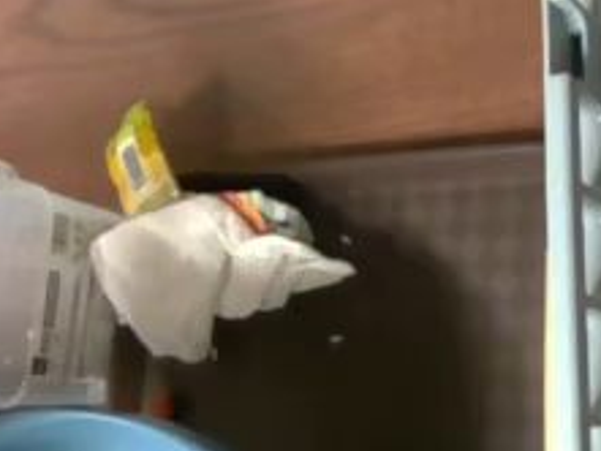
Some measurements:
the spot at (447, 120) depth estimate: 17 inches.
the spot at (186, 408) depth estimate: 20 inches.
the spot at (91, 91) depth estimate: 24 inches.
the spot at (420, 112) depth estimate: 18 inches.
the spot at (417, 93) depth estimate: 18 inches.
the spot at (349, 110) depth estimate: 19 inches.
